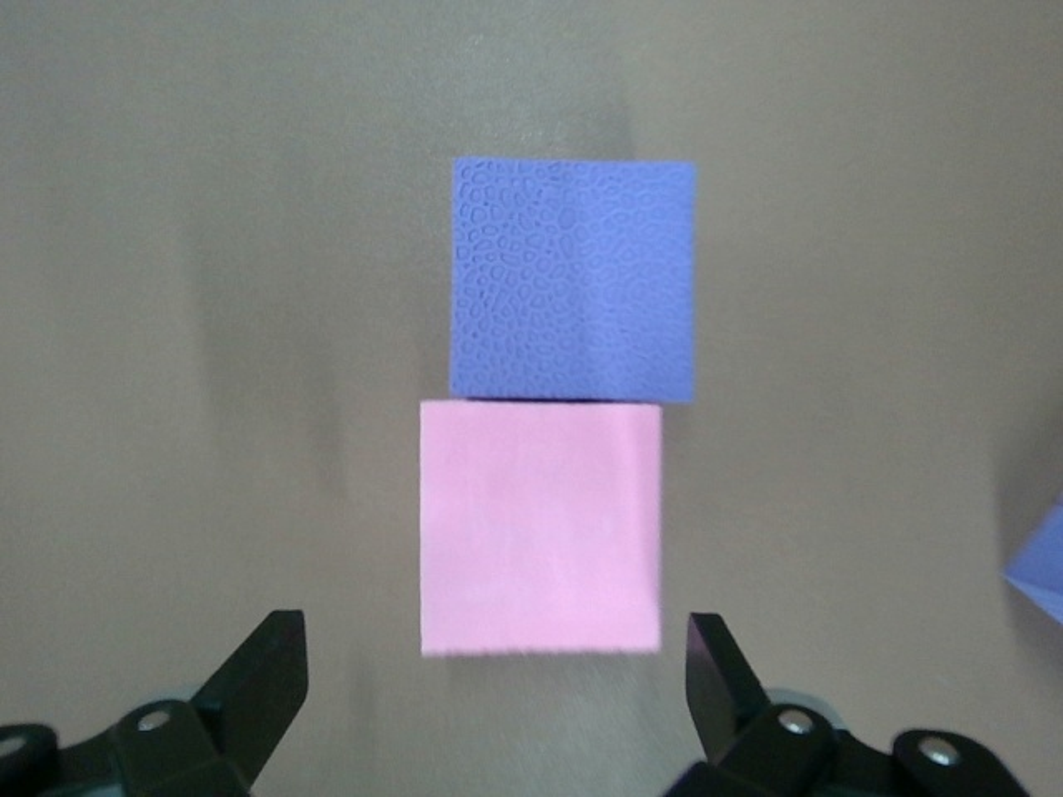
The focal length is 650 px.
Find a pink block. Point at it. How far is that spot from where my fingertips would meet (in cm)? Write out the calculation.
Where the fingertips would meet: pixel (496, 648), depth ≈ 16.4 cm
Pink block: pixel (540, 493), depth ≈ 15.7 cm
Ahead = object depth − fingertip depth = 15.7 − 16.4 = -0.7 cm
Right of the fingertips ≈ 1.1 cm
Down from the fingertips ≈ -4.1 cm
Straight-line distance = √(ahead² + right² + down²) = √((-0.7)² + 1.1² + (-4.1)²) = 4.3 cm
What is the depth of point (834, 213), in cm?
22.0
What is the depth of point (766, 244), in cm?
21.9
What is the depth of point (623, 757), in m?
0.219
